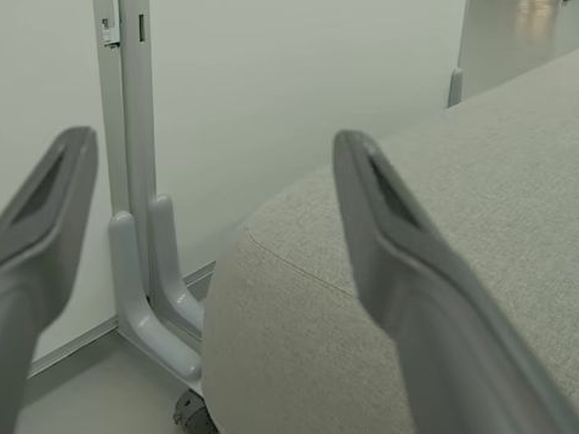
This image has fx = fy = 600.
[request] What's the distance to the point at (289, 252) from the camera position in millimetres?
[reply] The point at (289, 252) sits about 549 mm away.
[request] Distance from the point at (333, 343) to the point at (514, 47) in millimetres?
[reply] Somewhere around 2441 mm.
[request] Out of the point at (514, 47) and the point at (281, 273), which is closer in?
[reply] It looks like the point at (281, 273) is nearer.
